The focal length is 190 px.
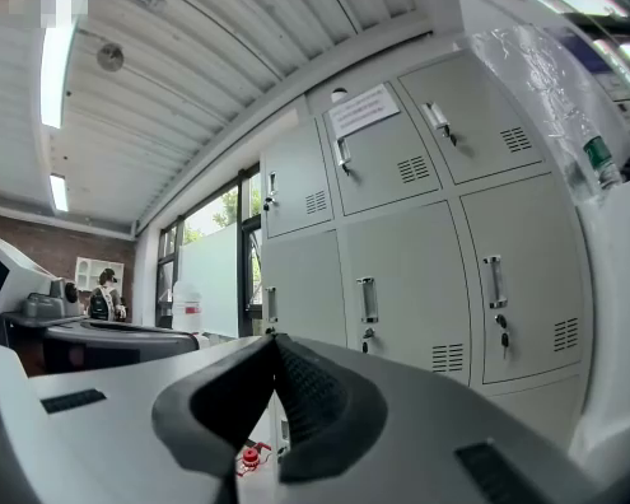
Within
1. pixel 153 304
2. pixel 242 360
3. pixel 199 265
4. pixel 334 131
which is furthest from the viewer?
pixel 153 304

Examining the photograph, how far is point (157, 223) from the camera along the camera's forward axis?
285.2cm

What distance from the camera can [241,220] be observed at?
182.0 cm

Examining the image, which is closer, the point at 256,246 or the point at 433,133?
the point at 433,133

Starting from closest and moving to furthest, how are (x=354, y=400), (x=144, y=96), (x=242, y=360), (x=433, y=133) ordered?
1. (x=354, y=400)
2. (x=242, y=360)
3. (x=433, y=133)
4. (x=144, y=96)

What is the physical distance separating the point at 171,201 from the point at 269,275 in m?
2.88

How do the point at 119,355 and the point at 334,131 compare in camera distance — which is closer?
the point at 119,355

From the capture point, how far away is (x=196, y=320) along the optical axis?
1.37 meters

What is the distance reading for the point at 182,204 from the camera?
240.8 centimetres

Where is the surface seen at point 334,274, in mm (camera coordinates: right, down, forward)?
(53, 61, 531)

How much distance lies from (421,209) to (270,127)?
153.8cm

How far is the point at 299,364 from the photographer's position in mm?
83

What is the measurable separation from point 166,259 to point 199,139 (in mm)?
2279

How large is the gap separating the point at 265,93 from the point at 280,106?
0.807ft

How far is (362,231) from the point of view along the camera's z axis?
0.51m

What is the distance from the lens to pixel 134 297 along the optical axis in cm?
286.3

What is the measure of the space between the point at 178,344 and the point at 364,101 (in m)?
0.76

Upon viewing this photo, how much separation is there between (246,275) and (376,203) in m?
1.49

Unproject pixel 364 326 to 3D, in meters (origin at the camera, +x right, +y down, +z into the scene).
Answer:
(0.126, 0.184, 0.469)

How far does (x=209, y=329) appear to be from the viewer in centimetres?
200.3

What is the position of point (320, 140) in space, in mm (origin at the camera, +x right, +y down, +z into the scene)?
(28, -387, 614)

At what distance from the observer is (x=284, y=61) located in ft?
3.68

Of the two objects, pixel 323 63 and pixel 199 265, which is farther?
pixel 199 265
